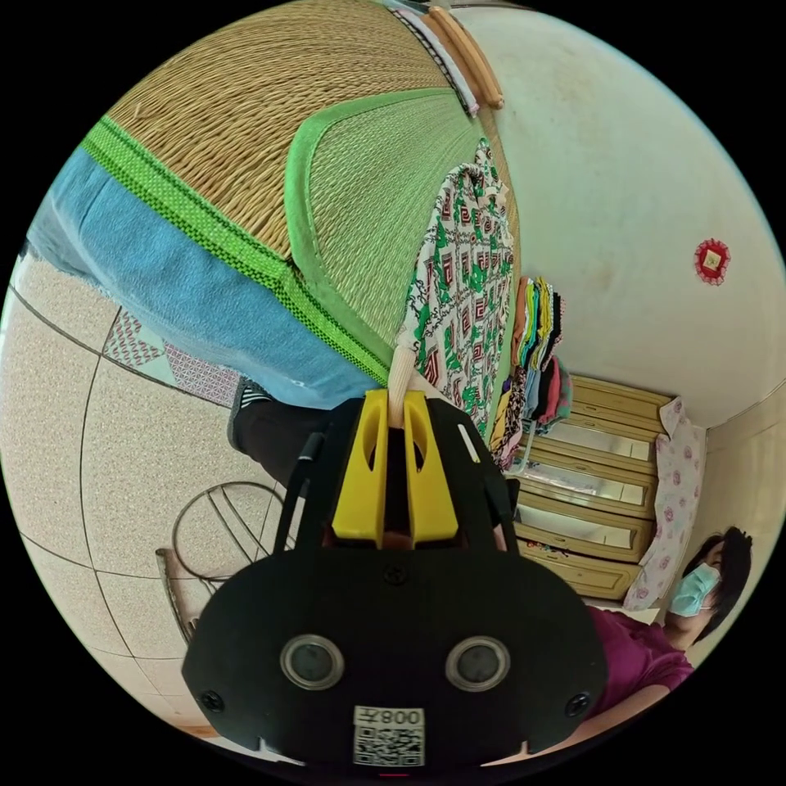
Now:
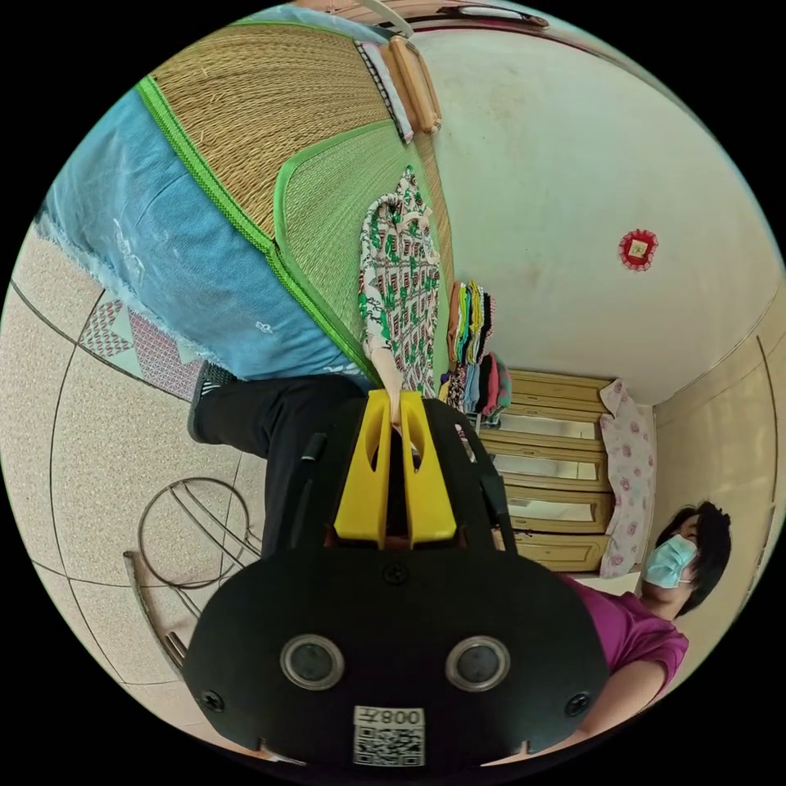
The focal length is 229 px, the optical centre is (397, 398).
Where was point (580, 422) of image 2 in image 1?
[635, 440]
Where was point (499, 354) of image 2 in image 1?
[561, 358]
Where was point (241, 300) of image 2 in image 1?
[253, 357]
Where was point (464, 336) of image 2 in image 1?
[531, 341]
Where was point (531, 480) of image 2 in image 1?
[576, 497]
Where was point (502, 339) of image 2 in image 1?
[568, 343]
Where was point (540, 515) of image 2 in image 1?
[579, 535]
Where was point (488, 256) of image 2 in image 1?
[559, 252]
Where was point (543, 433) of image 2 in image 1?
[597, 448]
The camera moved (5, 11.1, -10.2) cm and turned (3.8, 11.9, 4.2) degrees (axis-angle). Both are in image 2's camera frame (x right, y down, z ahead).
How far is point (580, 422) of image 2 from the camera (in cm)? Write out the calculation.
Same point in image 1: (635, 440)
Lens distortion: too large to triangulate
Depth by eye ≈ 209.6 cm
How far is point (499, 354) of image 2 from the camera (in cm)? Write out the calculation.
Same point in image 1: (561, 358)
Lens distortion: too large to triangulate
Depth by eye ≈ 241.5 cm
